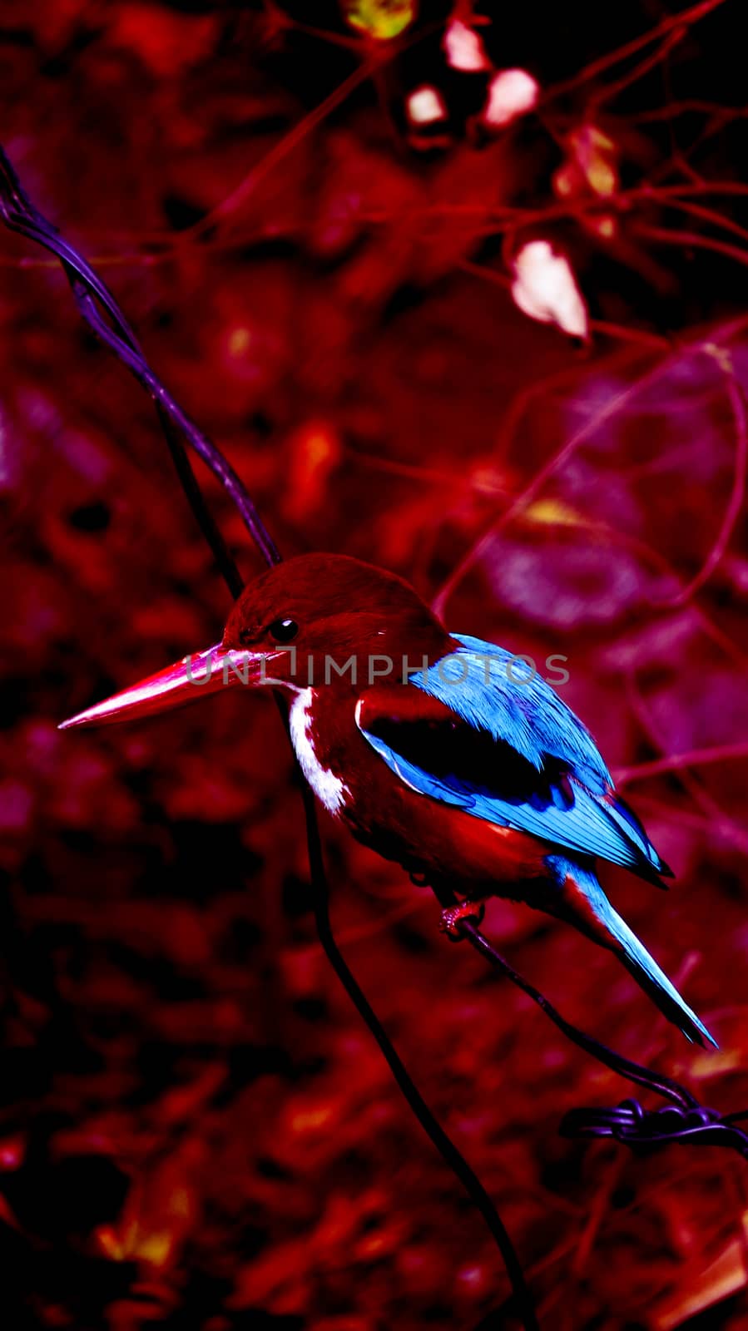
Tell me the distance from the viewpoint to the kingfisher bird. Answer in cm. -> 33.5 cm
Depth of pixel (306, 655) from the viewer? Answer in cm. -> 33.4 cm
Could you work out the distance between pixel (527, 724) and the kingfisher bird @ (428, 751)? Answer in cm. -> 3.7 cm
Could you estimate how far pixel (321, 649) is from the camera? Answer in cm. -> 33.4 cm
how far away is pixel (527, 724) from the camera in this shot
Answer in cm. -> 35.6 cm
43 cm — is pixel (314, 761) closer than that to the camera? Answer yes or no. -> yes
